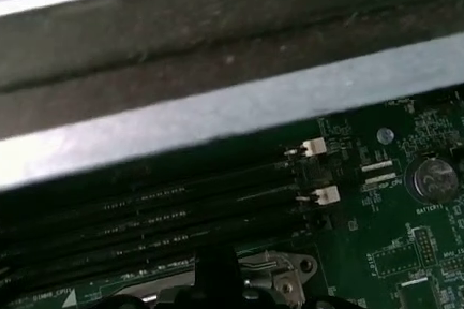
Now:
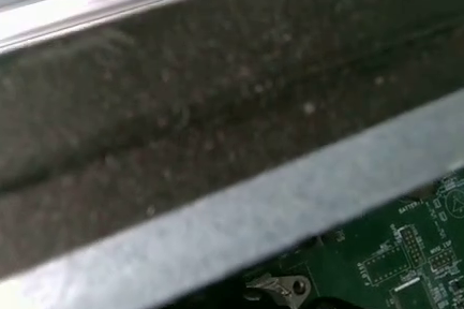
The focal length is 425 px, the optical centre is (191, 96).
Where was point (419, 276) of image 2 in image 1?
[428, 276]
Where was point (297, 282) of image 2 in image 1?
[305, 261]
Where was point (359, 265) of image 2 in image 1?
[368, 256]
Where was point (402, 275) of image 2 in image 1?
[410, 272]
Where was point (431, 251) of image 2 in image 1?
[444, 255]
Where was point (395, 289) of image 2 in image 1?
[402, 284]
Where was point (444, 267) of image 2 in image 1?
[455, 272]
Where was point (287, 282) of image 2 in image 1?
[295, 259]
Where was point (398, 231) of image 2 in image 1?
[412, 230]
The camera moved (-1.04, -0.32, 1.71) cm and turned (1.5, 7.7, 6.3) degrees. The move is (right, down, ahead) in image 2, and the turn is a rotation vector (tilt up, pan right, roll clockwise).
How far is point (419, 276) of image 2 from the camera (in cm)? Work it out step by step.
Match in image 1: (428, 276)
Lens distortion: small
Without the rotation = (428, 276) rotated by (-1.5, -7.7, -6.3) degrees = (377, 254)
Disparity in x = 377 − 419 = -42 px
Pixels from centre = 377 − 191 = 186 px
Depth = (focal length × move right − pixels from centre × move ahead) ÷ disparity = (425 × (-1.04) − 186 × 1.71) ÷ (-42) = (-442 − 318.06) ÷ (-42) = -760.06 ÷ (-42) = 18.1 cm
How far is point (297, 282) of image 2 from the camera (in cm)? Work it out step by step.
Match in image 1: (305, 261)
Lens distortion: small
Without the rotation = (305, 261) rotated by (-1.5, -7.7, -6.3) degrees = (264, 259)
Disparity in x = 264 − 297 = -33 px
Pixels from centre = 264 − 191 = 73 px
Depth = (focal length × move right − pixels from centre × move ahead) ÷ disparity = (425 × (-1.04) − 73 × 1.71) ÷ (-33) = (-442 − 124.83) ÷ (-33) = -566.83 ÷ (-33) = 17.2 cm
